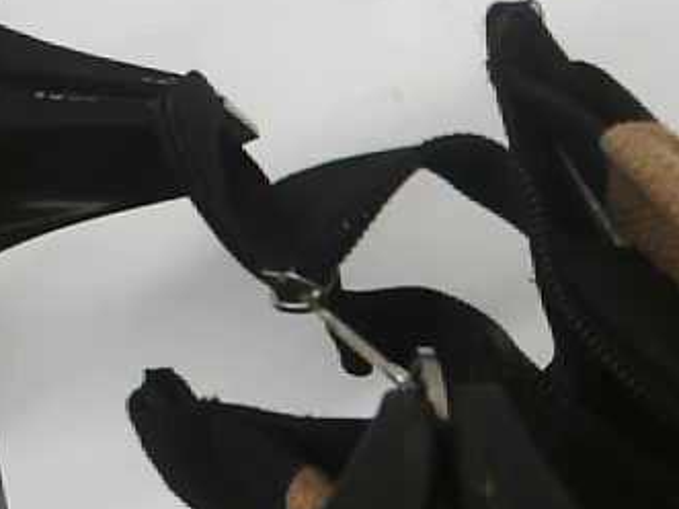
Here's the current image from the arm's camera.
[request] How far off is the spot at pixel (58, 438) from whoever took this picture (inches)? No need to be exact. Reply in plain English.
[reply] Approximately 17 in.
[request] Work out how far the spot at pixel (524, 464) is from the camera's viewpoint. In inches, please. No need to be exact. Reply in plain English.
[reply] Around 4 in.
[request] what depth is the spot at pixel (7, 351) at
In inches, please. No need to be exact. Reply in plain English.
[reply] Somewhere near 18 in.
[request] Please determine how far apart the spot at pixel (7, 351) and the spot at pixel (524, 464) are. In inches, please. No need to be exact. Reply in plain English.
[reply] Roughly 15 in in a straight line.
